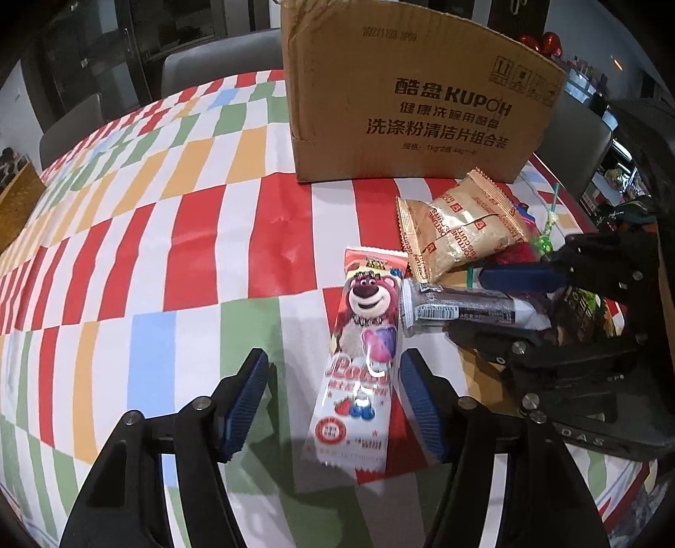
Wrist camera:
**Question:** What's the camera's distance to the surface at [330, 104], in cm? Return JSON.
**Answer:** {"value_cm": 13.6}

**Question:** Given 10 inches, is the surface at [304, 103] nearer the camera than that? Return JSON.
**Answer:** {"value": true}

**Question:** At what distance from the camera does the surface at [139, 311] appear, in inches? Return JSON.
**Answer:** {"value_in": 5.6}

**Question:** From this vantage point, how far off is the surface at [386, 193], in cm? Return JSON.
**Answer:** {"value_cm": 19.6}

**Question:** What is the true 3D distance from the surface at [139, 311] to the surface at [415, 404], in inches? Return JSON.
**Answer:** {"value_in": 7.0}

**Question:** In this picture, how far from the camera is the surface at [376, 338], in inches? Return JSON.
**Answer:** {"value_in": 5.0}

